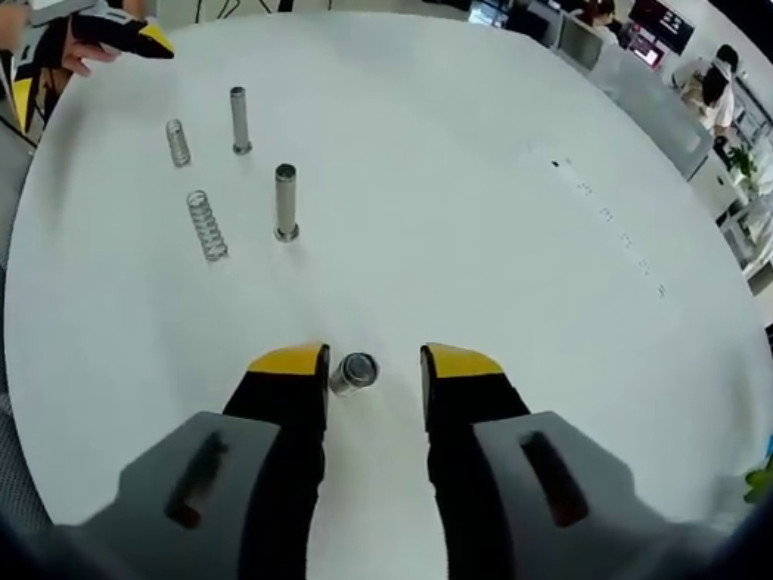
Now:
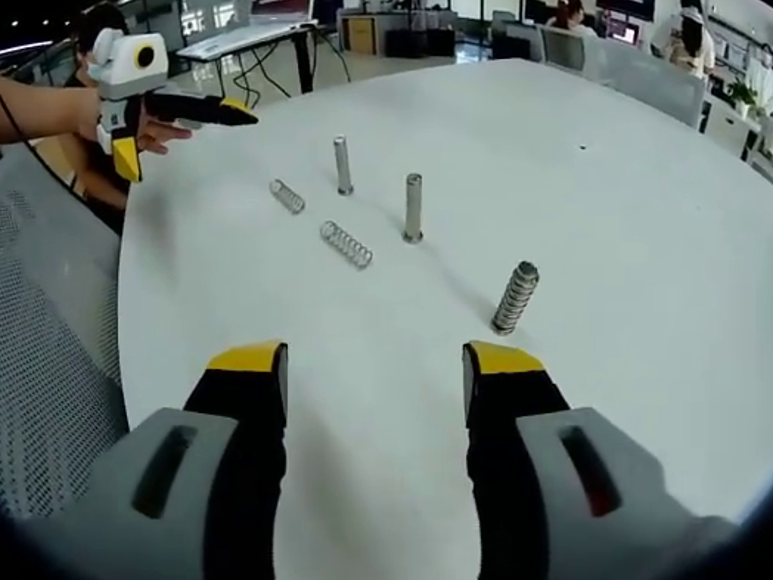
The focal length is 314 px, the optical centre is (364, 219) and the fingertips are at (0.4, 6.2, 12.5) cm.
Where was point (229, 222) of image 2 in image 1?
[122, 161]
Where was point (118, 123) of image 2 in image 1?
[27, 57]
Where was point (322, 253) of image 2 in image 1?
[185, 227]
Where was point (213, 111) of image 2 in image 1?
[131, 39]
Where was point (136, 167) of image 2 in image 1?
[25, 110]
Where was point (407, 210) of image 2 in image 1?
[278, 205]
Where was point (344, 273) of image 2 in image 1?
[195, 260]
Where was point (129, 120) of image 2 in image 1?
[41, 51]
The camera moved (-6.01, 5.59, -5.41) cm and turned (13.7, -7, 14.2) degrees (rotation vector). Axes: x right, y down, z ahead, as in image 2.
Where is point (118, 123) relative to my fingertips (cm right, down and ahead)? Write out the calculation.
In image 1: (27, 57)
Lens distortion: too large to triangulate
Depth ≈ 19.6 cm
Right of the camera ≈ -20.9 cm
Down from the camera ≈ -8.1 cm
From the fingertips = (right, down, depth) - fingertips = (-20.9, -8.1, 19.6) - (0.4, 6.2, 12.5) = (-21.3, -14.3, 7.1) cm
Between the fingers? no
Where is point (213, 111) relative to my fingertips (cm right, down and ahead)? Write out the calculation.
In image 1: (131, 39)
Lens distortion: too large to triangulate
Depth ≈ 26.9 cm
Right of the camera ≈ -14.9 cm
Down from the camera ≈ -10.6 cm
From the fingertips = (right, down, depth) - fingertips = (-14.9, -10.6, 26.9) - (0.4, 6.2, 12.5) = (-15.3, -16.8, 14.4) cm
Between the fingers? no
